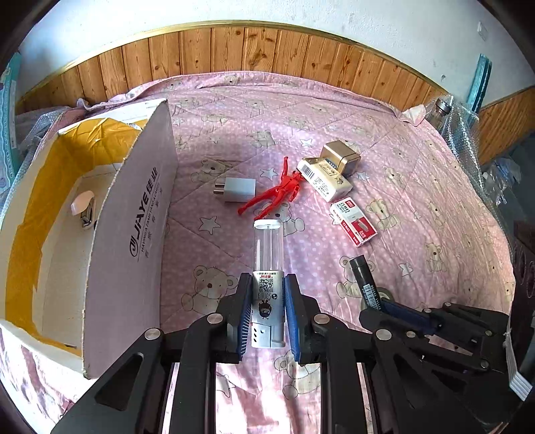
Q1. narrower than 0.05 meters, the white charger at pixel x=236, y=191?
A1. Yes

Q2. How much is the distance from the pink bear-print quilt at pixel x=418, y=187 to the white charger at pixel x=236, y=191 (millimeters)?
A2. ~389 millimeters

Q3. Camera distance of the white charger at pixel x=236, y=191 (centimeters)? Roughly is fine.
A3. ~27 centimeters

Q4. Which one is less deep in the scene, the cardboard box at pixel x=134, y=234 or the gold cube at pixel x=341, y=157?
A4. The cardboard box

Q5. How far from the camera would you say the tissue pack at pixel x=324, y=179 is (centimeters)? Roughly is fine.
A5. ~28 centimeters

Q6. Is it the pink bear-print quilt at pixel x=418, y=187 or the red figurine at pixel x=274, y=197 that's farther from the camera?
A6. The pink bear-print quilt

